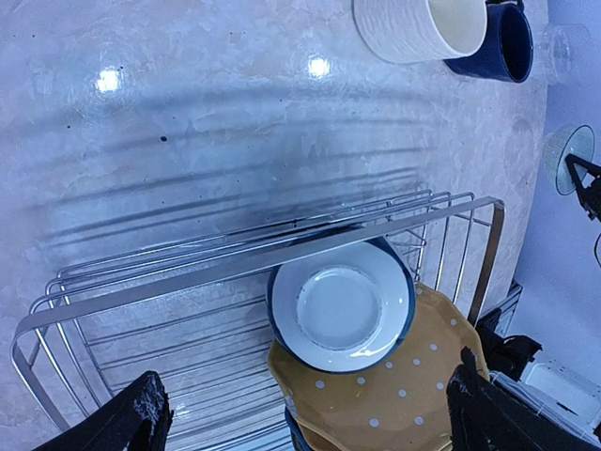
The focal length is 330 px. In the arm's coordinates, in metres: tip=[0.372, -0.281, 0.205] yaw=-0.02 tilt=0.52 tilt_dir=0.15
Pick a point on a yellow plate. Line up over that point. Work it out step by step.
Yellow plate: at (389, 406)
Spot straight below the gripper: (221, 275)
Offset right in the picture ≈ 0.101 m
Offset up in the picture ≈ -0.134 m
Picture right, in the arm's axes = (cos(yaw), sin(yaw)) = (cos(-0.02), sin(-0.02)) = (1.000, -0.020)
Picture up, in the arm's axes = (-sin(yaw), cos(yaw)) = (0.020, 1.000)
Move = offset right · picture right + offset up · picture up = 0.101 · (1.000, -0.020) + (-0.134) · (0.020, 1.000) = (0.098, -0.136) m
New position = tip + move = (0.372, -0.281) + (0.098, -0.136) = (0.470, -0.417) m
Distance to move = √(0.098² + (-0.136)²) = 0.168 m
Lined up before moving (within 0.02 m)? 0.168 ≥ 0.02, so no
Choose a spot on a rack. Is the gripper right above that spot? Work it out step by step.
Rack: at (174, 309)
Spot straight below the gripper: (221, 275)
Offset right in the picture ≈ -0.023 m
Offset up in the picture ≈ -0.085 m
Picture right, in the arm's axes = (cos(yaw), sin(yaw)) = (cos(-0.02), sin(-0.02)) = (1.000, -0.020)
Picture up, in the arm's axes = (-sin(yaw), cos(yaw)) = (0.020, 1.000)
Move = offset right · picture right + offset up · picture up = -0.023 · (1.000, -0.020) + (-0.085) · (0.020, 1.000) = (-0.025, -0.085) m
New position = tip + move = (0.372, -0.281) + (-0.025, -0.085) = (0.347, -0.366) m
Distance to move = √((-0.025)² + (-0.085)²) = 0.089 m
Lined up (within 0.02 m)? 0.089 ≥ 0.02, so no
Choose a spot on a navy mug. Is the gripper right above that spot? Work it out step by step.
Navy mug: at (514, 49)
Spot straight below the gripper: (221, 275)
Offset right in the picture ≈ 0.355 m
Offset up in the picture ≈ 0.160 m
Picture right, in the arm's axes = (cos(yaw), sin(yaw)) = (cos(-0.02), sin(-0.02)) = (1.000, -0.020)
Picture up, in the arm's axes = (-sin(yaw), cos(yaw)) = (0.020, 1.000)
Move = offset right · picture right + offset up · picture up = 0.355 · (1.000, -0.020) + 0.160 · (0.020, 1.000) = (0.358, 0.153) m
New position = tip + move = (0.372, -0.281) + (0.358, 0.153) = (0.730, -0.128) m
Distance to move = √(0.358² + 0.153²) = 0.389 m
Lined up (within 0.02 m)? 0.389 ≥ 0.02, so no
